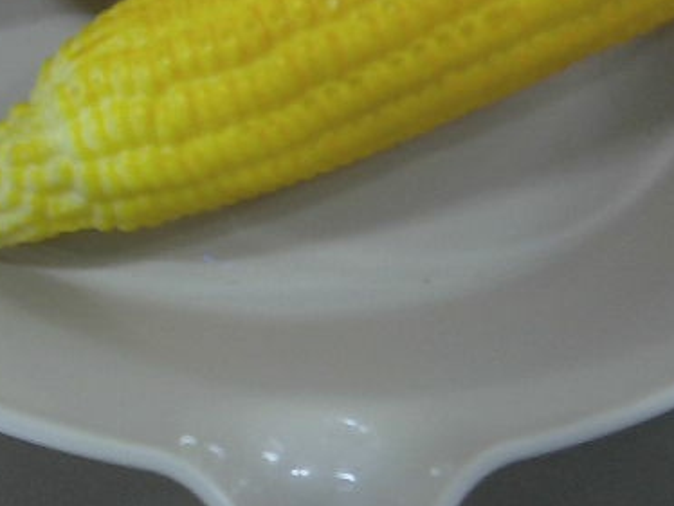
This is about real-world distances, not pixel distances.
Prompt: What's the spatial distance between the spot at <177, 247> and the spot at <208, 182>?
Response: 3.2 cm

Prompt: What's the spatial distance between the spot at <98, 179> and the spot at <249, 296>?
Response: 4.6 cm

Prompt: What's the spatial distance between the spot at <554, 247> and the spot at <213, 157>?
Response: 8.2 cm

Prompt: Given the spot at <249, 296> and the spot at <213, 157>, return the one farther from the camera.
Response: the spot at <249, 296>

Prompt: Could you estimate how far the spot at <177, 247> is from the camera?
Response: 17.9 cm

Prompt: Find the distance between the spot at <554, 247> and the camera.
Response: 18.9 cm

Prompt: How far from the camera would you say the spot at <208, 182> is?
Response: 15.1 cm

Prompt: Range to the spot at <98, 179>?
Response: 14.7 cm

